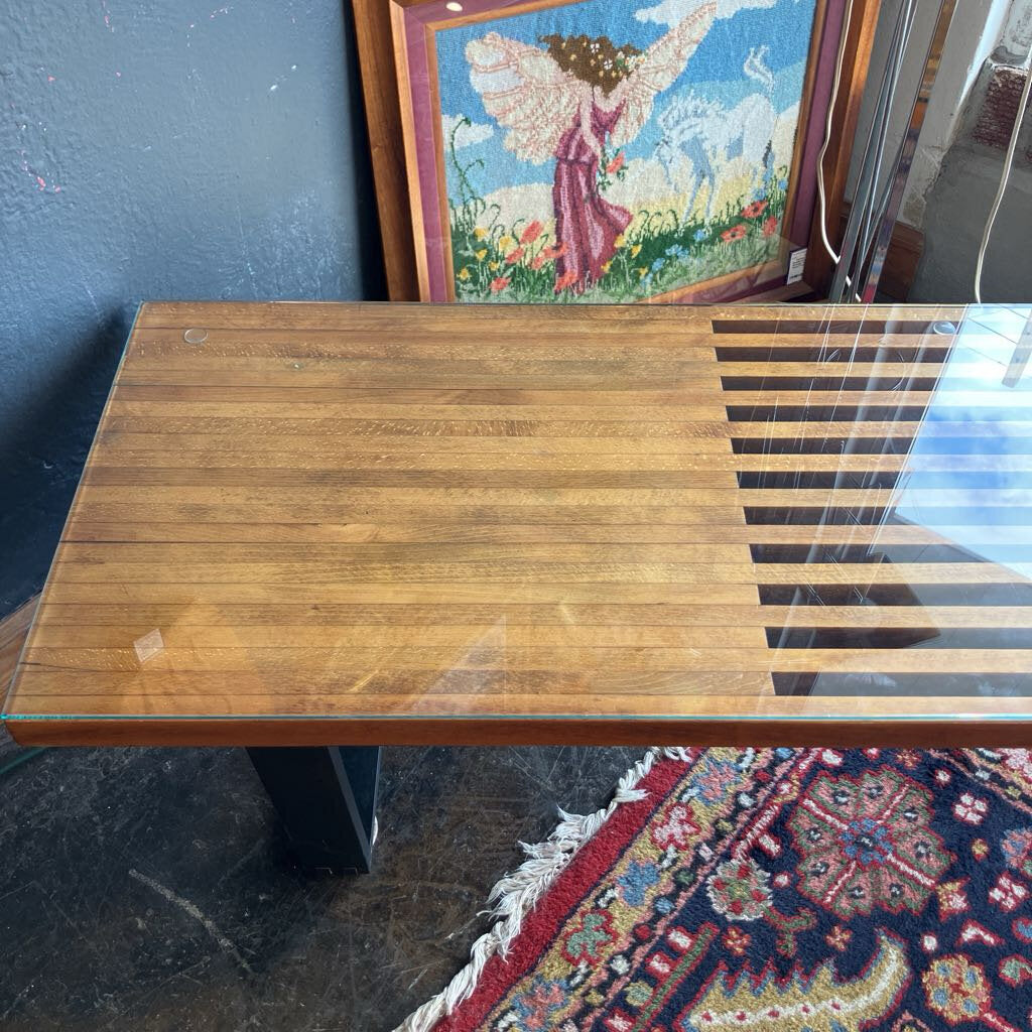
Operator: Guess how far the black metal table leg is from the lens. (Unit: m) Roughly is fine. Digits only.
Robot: 1.4
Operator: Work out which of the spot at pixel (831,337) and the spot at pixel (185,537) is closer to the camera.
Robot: spot at pixel (185,537)
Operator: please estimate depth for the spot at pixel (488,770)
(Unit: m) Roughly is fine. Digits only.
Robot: 1.6
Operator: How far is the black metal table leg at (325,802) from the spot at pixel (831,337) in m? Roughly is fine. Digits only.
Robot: 0.7
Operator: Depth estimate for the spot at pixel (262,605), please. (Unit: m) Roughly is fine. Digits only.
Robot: 1.3
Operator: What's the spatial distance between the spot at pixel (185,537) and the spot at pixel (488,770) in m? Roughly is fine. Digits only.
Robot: 0.4
